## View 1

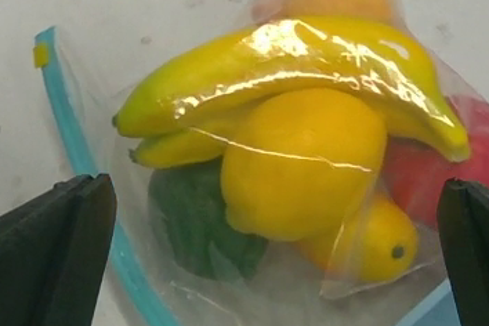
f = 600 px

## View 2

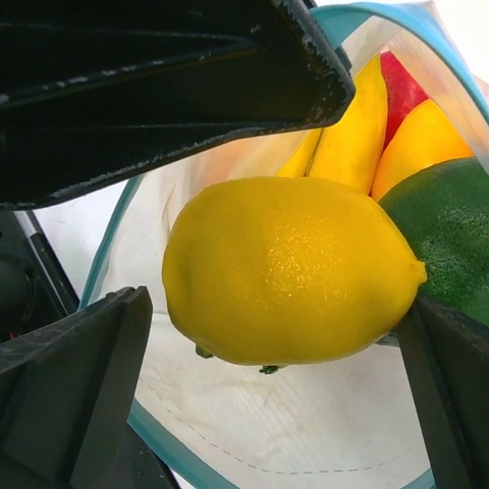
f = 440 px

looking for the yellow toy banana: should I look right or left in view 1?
right
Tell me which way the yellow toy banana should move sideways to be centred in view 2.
left
